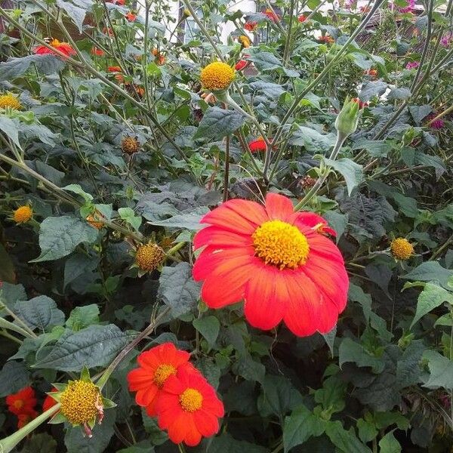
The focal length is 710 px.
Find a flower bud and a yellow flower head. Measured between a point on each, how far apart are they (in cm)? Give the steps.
Flower bud: at (347, 118), depth ≈ 42.4 cm
Yellow flower head: at (81, 402), depth ≈ 38.2 cm
Difference in the image plane ≈ 21.9 cm
Depth difference = 42.4 - 38.2 = 4.2 cm
Distance = √(difference in the image plane² + depth difference²) = √(21.9² + 4.2²) = 22.3 cm
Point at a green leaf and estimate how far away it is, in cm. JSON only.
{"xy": [84, 348], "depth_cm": 42.0}
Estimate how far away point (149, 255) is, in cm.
47.1
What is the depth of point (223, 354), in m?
0.49
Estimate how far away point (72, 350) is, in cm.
41.6
